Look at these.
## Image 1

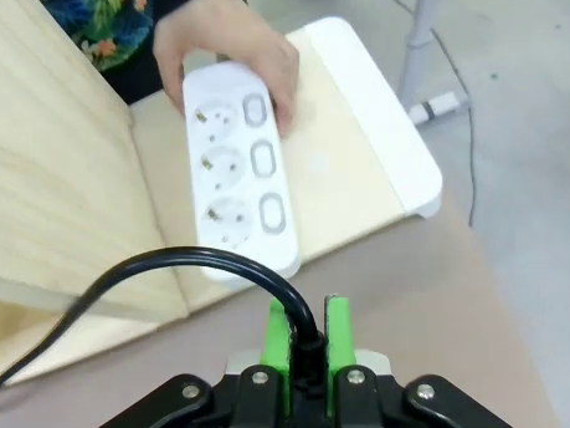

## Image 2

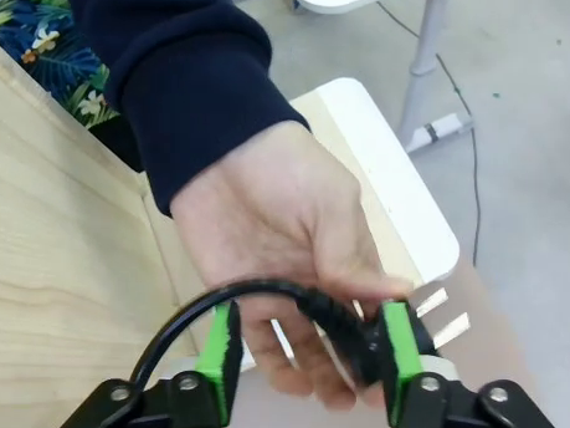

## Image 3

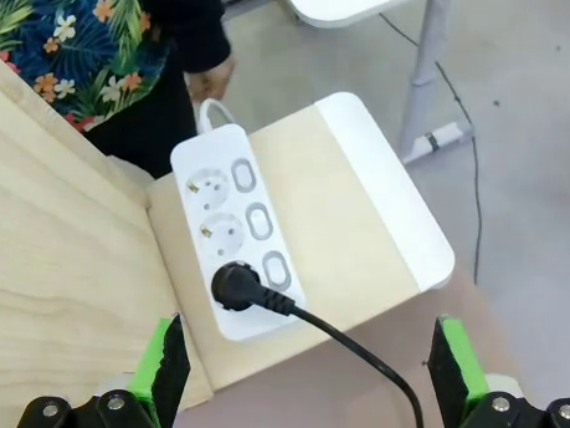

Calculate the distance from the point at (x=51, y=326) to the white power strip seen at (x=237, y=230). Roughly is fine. Approximately 21 centimeters.
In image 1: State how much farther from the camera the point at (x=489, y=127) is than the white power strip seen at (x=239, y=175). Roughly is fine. Approximately 100 centimeters.
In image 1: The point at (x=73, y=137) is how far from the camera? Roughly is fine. Approximately 25 centimeters.
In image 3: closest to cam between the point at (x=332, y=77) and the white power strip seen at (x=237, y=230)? The white power strip seen at (x=237, y=230).
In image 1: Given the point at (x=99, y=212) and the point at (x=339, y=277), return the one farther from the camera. The point at (x=339, y=277).
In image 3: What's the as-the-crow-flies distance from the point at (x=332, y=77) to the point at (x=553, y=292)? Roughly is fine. Approximately 104 centimeters.
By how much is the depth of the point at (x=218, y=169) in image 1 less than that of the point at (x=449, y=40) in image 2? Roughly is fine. 115 centimeters.
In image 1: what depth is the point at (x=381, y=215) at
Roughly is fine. Approximately 34 centimeters.
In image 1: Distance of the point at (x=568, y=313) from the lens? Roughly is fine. Approximately 114 centimeters.
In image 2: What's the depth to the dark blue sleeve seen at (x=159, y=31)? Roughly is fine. Approximately 19 centimeters.
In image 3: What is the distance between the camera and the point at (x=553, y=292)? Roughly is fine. Approximately 119 centimeters.
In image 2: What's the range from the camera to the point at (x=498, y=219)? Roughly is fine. Approximately 127 centimeters.
